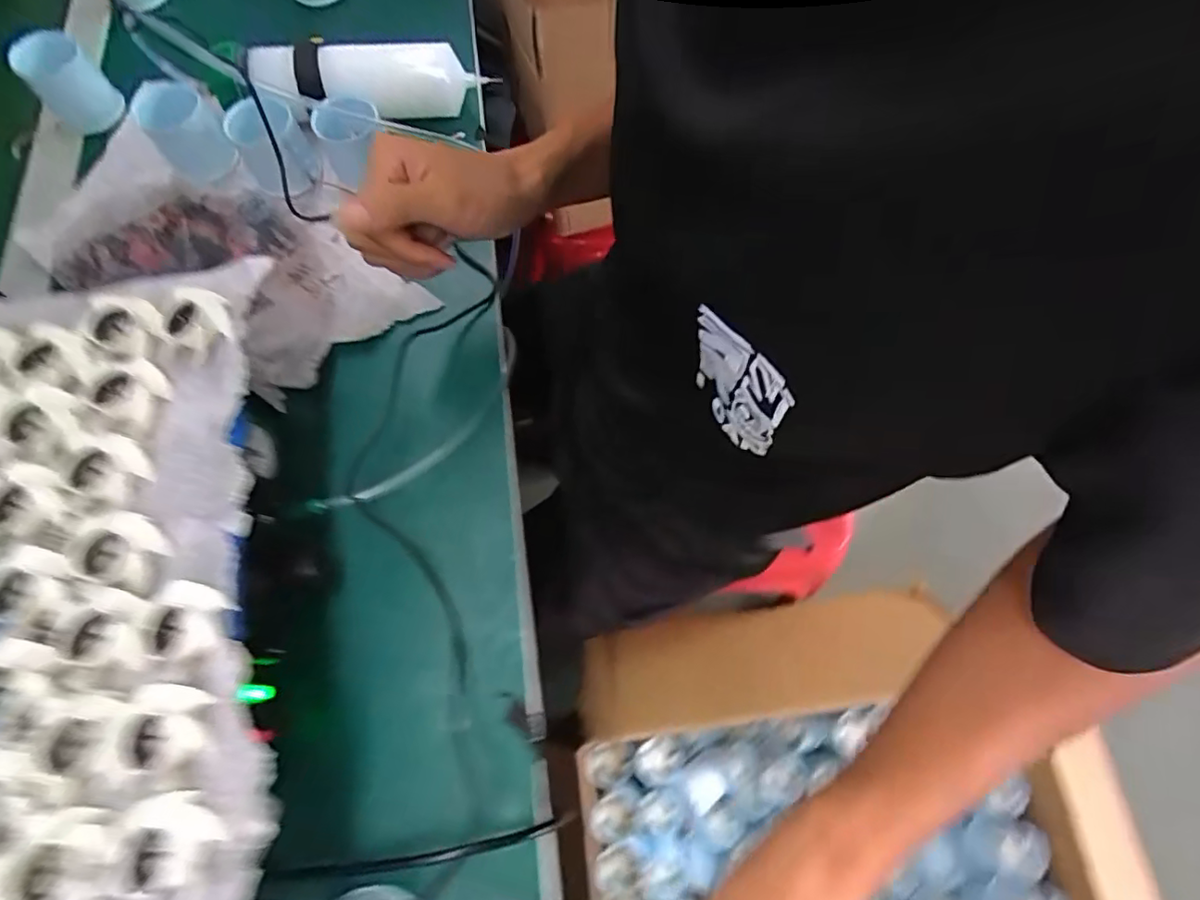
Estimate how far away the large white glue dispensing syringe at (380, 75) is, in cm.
47.9
